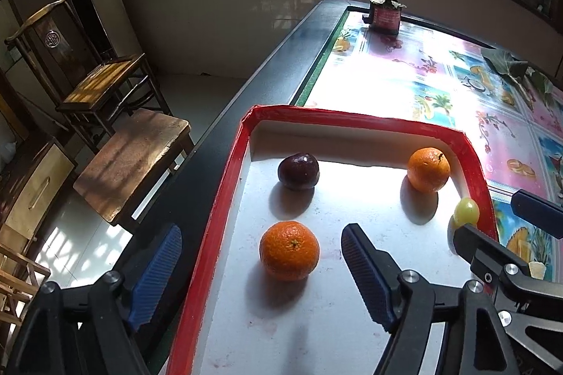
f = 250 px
Is the red-rimmed white tray at pixel [223, 205] nearer to the camera than the wooden chair at pixel [94, 76], or the other way round?
Answer:
red-rimmed white tray
What's the actual width across the dark plum at pixel [298, 171] (m)? Round it. Digits only.
Answer:
0.03
How far away does the dark plum at pixel [298, 171] sit from the point where this was shot (m)? Round it. Digits only.
Answer:
0.17
